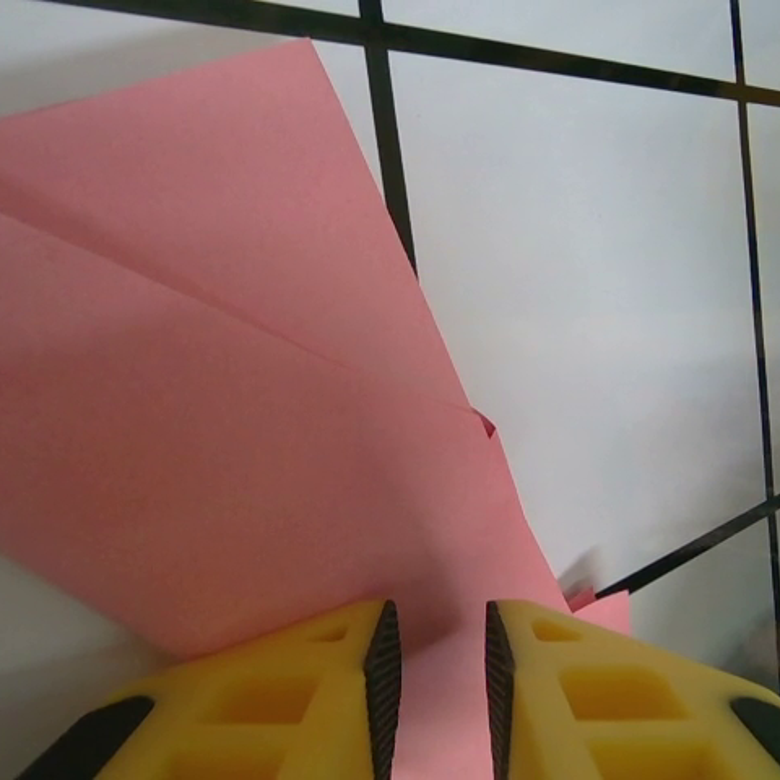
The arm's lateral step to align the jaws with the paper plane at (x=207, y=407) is 3 cm to the left.
